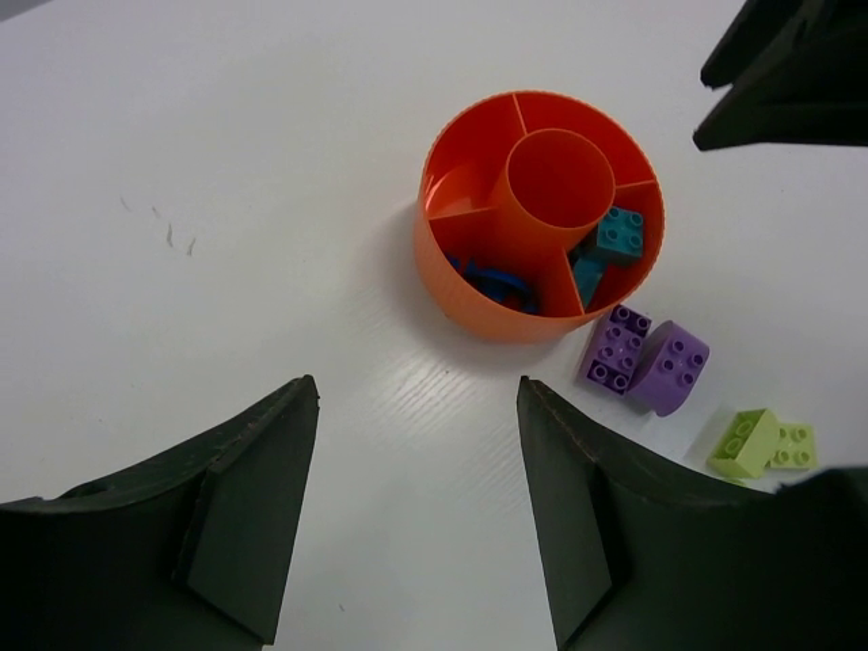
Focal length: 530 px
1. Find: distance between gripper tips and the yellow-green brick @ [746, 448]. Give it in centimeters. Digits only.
30.7
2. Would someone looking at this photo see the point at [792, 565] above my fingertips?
no
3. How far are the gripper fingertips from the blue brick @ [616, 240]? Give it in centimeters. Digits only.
22.1
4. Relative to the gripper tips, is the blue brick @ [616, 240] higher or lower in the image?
higher
